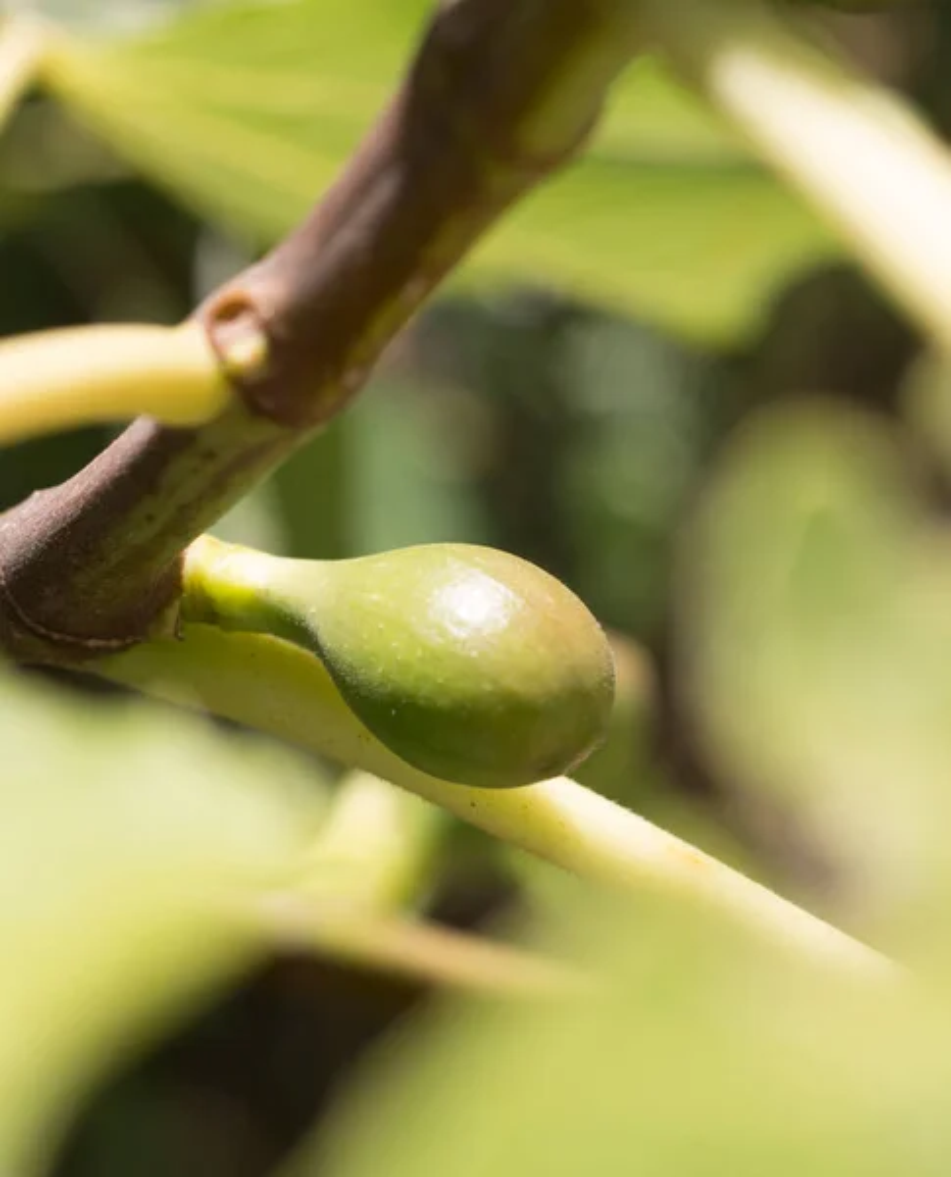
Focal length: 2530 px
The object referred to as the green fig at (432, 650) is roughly 3.9 cm long.
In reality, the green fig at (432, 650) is 1.9 cm wide.
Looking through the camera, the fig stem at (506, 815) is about 23.5 cm away.
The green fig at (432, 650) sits 22.0 cm from the camera.
